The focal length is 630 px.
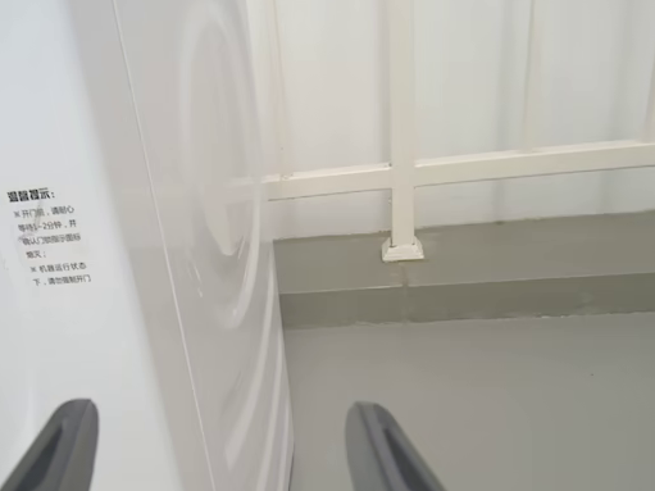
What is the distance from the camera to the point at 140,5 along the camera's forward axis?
29.7cm

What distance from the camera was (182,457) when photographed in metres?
0.317

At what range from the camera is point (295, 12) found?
0.983m

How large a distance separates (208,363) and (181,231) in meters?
0.094

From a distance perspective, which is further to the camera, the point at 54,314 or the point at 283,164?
the point at 283,164

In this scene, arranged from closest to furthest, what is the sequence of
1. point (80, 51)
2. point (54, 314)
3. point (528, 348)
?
point (80, 51), point (54, 314), point (528, 348)

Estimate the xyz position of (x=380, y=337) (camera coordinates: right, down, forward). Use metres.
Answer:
(0.078, 0.147, 1.006)

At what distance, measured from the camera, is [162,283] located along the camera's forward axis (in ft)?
0.992

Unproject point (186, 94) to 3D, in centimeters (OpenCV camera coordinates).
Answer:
(-8.3, -8.8, 36.7)

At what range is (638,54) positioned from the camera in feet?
3.369

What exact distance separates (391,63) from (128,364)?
0.790 m

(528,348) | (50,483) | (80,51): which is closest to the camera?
(50,483)

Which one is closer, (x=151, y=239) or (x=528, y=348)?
(x=151, y=239)

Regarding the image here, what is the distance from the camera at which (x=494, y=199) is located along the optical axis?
1162mm

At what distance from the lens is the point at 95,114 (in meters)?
0.243

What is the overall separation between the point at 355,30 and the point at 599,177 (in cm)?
48.2

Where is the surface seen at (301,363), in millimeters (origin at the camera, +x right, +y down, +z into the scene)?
(-40, 180, 950)

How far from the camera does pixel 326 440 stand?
0.786 m

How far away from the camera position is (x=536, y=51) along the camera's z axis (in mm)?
1011

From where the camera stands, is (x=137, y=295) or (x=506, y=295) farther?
(x=506, y=295)

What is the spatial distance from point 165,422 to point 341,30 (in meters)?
0.814

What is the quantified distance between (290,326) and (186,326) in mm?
714

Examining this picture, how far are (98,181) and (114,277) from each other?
4.4 cm
